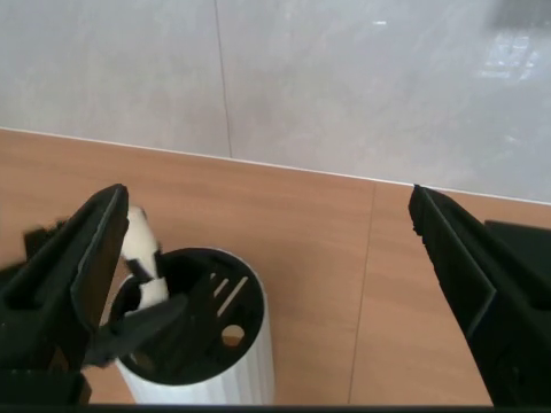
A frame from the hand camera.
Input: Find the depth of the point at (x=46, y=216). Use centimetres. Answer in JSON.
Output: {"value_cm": 75.7}
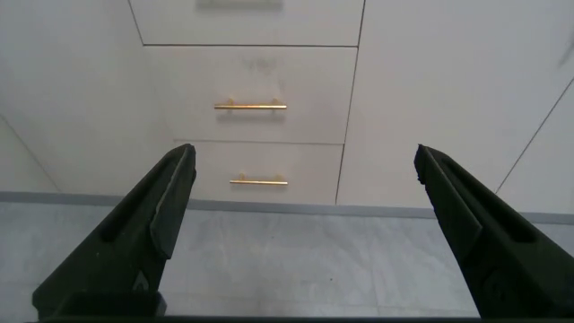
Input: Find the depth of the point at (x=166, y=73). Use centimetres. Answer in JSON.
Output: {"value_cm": 57.5}
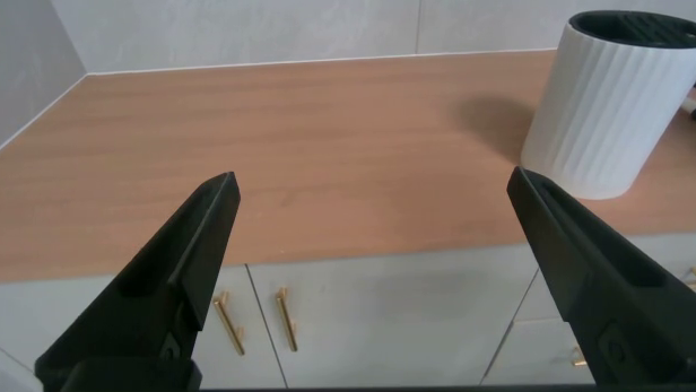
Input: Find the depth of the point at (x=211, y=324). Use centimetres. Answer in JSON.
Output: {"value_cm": 50.3}
